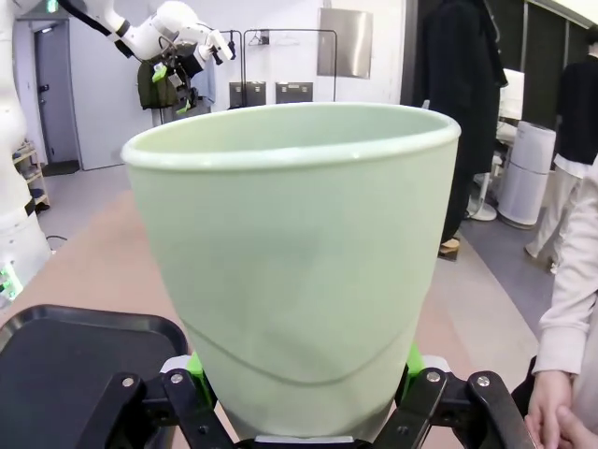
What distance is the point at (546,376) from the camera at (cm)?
About 29.1 cm.
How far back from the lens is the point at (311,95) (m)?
Roughly 3.612 m from the viewpoint.
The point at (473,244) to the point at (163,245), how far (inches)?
Best guess: 97.6 in.
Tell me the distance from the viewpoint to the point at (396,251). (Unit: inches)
It's roughly 2.5 in from the lens.
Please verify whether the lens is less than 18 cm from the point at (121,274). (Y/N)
N
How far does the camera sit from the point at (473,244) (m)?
I'd estimate 2.208 m.
